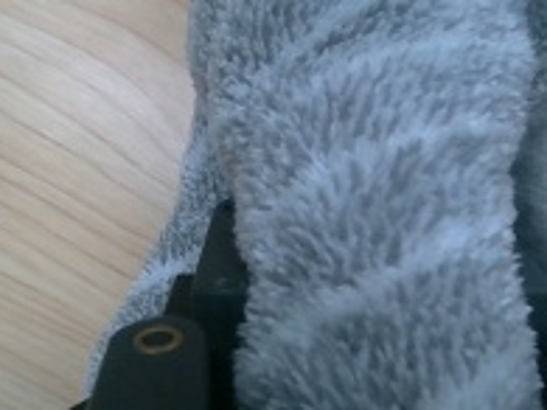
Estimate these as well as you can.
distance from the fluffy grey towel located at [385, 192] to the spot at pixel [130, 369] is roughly 3.6 centimeters
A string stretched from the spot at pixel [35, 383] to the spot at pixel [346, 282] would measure 10.3 centimeters.
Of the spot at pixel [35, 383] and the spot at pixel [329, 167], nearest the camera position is the spot at pixel [329, 167].
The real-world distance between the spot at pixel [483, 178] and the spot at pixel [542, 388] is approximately 2.6 centimeters.
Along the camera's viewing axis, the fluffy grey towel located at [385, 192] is 7.3 centimeters out.
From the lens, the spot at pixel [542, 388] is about 7.1 centimeters away.
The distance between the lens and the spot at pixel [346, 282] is 7.2 centimeters.
